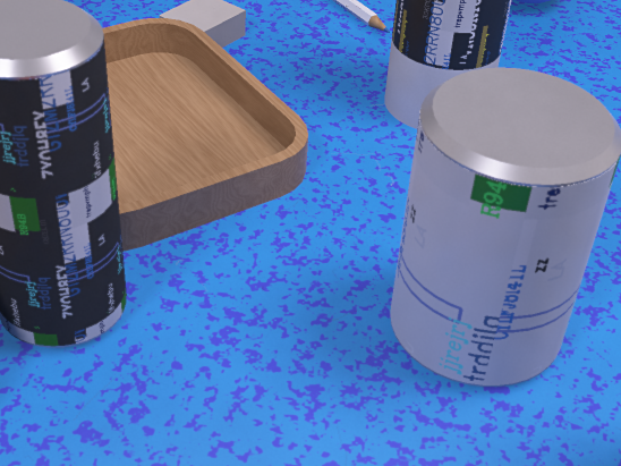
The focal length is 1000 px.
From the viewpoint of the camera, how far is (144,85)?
561 mm

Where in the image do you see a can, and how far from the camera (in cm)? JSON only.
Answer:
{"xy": [41, 164], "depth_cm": 34.6}

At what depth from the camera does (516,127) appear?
13.92 inches

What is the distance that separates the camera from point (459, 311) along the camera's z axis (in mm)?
378

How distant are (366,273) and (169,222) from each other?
0.094 meters

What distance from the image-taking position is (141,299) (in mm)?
433

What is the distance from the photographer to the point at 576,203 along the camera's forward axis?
0.344 m

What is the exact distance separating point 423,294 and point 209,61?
9.40 inches

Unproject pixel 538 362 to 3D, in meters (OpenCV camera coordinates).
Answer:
(0.092, 0.052, 0.399)

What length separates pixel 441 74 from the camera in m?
0.523

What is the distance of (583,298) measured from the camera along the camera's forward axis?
44.9cm

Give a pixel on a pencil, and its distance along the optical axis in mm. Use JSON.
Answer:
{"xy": [345, 0], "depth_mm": 646}

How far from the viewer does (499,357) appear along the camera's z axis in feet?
1.276

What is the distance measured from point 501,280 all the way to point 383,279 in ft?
0.316

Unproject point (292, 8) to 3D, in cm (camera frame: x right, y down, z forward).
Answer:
(-1.1, -14.6, 64.9)
